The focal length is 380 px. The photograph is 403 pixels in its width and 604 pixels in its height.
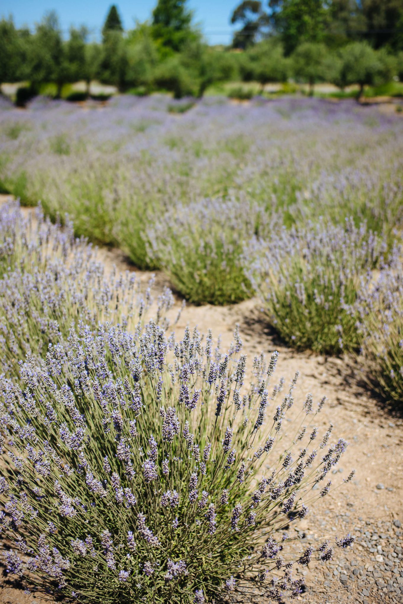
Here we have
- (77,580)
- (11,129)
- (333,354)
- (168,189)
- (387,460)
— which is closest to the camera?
(77,580)

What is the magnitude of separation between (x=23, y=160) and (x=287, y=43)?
154 ft

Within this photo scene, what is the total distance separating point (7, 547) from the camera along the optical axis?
159 cm

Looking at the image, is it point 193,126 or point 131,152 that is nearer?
point 131,152

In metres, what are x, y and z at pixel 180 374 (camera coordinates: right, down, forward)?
(-0.08, 0.29, 1.51)

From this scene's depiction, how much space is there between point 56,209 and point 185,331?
4455 mm

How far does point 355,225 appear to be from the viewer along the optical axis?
14.7ft

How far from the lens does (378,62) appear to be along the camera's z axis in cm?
2517

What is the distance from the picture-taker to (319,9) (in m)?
42.6

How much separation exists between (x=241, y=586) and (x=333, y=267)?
8.23 feet

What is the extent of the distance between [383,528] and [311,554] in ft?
1.26

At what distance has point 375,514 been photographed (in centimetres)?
189

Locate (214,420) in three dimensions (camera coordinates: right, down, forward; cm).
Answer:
(7, 61, 197)

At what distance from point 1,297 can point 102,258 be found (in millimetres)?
2337

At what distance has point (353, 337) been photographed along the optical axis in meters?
3.02

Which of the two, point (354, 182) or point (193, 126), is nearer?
point (354, 182)

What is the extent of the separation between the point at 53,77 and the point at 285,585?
3084 cm

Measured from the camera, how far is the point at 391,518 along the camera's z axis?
6.09 ft

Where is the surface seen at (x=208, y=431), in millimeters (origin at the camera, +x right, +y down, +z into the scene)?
(35, 641, 1881)

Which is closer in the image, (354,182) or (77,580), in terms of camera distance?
(77,580)

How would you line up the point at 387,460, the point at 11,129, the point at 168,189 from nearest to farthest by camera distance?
the point at 387,460, the point at 168,189, the point at 11,129

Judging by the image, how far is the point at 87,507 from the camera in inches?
60.1

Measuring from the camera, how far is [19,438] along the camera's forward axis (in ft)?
5.34
